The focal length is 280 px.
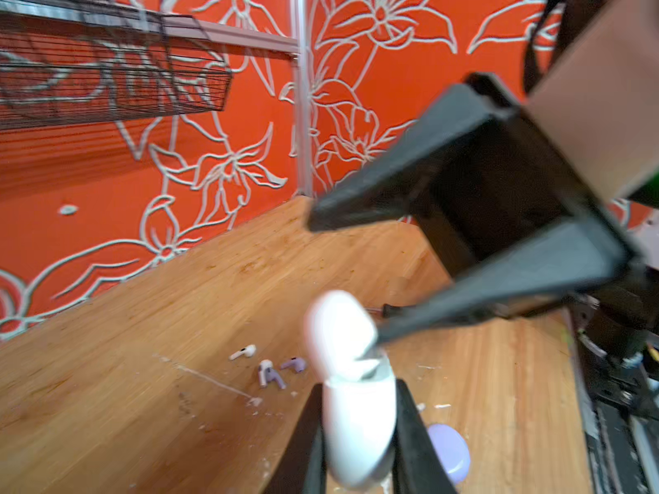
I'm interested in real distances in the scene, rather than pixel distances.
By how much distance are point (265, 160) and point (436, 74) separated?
0.491m

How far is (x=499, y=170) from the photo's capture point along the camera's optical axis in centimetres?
10.8

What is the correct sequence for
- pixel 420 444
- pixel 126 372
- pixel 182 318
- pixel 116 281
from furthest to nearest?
pixel 116 281 > pixel 182 318 > pixel 126 372 > pixel 420 444

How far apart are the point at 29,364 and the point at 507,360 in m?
0.638

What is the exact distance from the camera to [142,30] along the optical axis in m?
0.470

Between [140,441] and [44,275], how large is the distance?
1.095ft

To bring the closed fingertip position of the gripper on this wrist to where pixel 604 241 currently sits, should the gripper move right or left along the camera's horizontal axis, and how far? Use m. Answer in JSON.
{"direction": "right", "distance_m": 0.085}

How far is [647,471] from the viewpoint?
0.260m

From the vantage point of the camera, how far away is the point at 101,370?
1.292ft

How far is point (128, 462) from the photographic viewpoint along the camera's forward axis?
11.95 inches

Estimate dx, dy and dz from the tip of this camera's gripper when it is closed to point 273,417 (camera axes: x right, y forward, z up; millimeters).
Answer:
(-71, 234, -133)

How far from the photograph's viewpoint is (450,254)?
141mm

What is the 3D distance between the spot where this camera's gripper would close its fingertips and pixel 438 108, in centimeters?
10.3

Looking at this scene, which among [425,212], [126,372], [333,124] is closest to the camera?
[425,212]

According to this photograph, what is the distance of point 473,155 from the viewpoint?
11.6 cm

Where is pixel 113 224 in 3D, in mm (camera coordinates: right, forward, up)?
(-386, 543, 39)

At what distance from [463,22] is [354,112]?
0.320 m

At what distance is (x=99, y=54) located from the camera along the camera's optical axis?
0.453 meters

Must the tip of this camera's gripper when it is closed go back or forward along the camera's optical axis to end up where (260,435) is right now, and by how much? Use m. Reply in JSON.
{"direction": "forward", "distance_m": 0.220}

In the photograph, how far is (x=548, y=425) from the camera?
301 millimetres

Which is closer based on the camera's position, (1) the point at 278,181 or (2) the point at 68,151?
(2) the point at 68,151

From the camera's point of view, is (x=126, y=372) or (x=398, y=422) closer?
(x=398, y=422)

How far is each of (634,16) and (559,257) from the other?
63 mm

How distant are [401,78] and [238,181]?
18.99 inches

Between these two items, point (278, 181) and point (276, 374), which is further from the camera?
point (278, 181)

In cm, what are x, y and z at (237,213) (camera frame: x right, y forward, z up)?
(-24.1, 76.5, 8.7)

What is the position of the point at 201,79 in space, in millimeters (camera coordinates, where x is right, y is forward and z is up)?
(-256, 580, 319)
